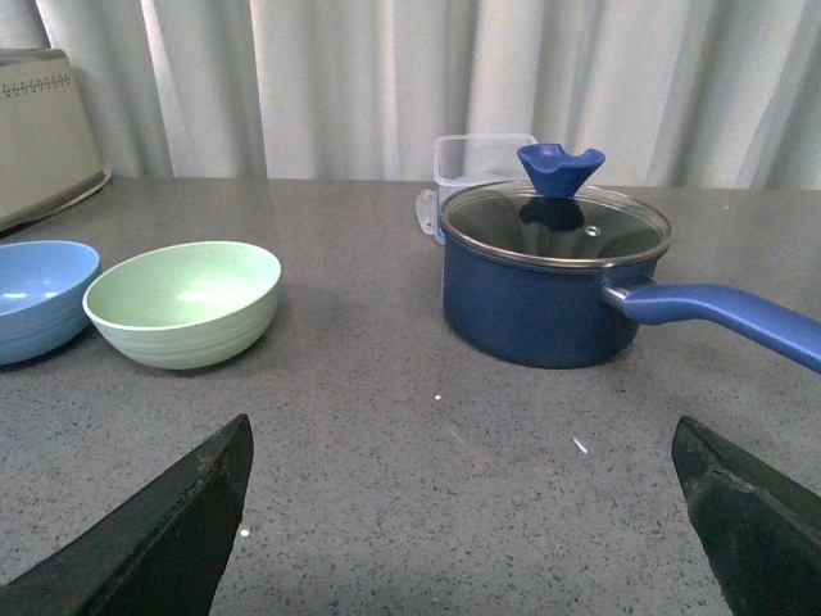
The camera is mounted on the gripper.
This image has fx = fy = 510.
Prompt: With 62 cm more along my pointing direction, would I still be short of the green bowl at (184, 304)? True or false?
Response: false

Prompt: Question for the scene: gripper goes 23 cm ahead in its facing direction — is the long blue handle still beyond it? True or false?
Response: false

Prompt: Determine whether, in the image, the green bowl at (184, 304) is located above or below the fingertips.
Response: In the image, the green bowl at (184, 304) is above the fingertips.

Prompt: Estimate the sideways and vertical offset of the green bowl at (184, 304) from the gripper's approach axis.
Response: In the end effector's frame, pointing the fingers straight at the green bowl at (184, 304) calls for a shift of 19.8 cm left and 13.6 cm down.

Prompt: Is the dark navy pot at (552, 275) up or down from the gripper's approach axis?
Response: For pointing at the dark navy pot at (552, 275), the required vertical shift in the end effector's frame is down.

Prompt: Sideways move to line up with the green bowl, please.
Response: In the left-right direction, the green bowl is displaced from the claw by 19.8 cm left.

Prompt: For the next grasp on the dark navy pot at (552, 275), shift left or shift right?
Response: Relative to the end effector, the dark navy pot falls on the right.

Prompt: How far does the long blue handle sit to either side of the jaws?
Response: Measured left/right from the fingertips, the long blue handle sits 15.4 cm right.

